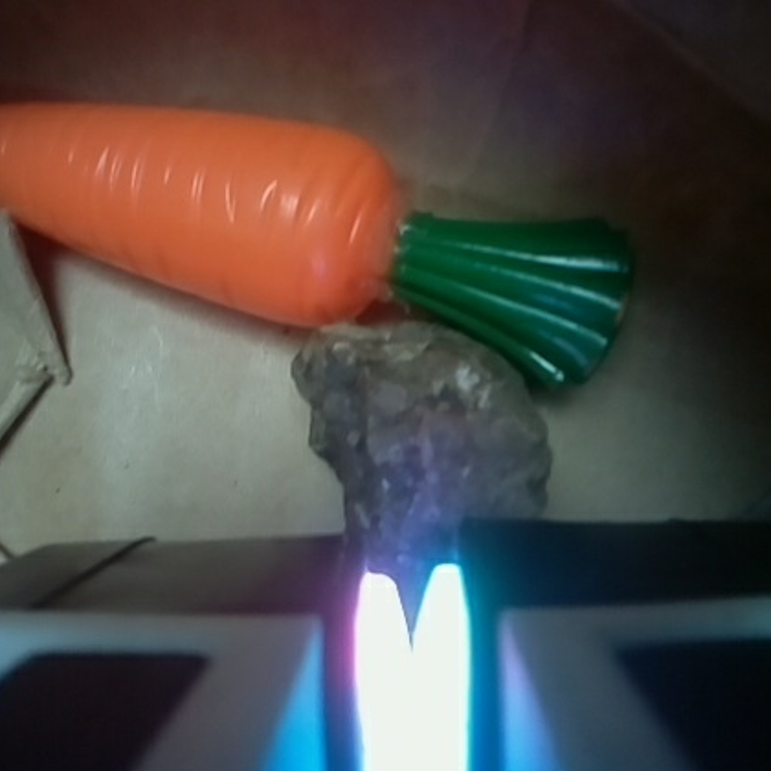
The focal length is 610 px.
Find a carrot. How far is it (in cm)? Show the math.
Pixel: (274, 219)
Endpoints: (232, 307), (279, 120)
Apparent size = sqrt((279 - 232)^2 + (307 - 120)^2) = 193 px
Physical size: about 2.6 cm
Distance = focal length * physical size / apparent size = 610 * 2.6 / 193 = 8.2 cm
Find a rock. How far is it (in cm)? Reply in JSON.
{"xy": [428, 426], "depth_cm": 7.7}
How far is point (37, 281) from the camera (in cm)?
10.6
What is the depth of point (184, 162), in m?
0.080
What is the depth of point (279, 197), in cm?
7.7
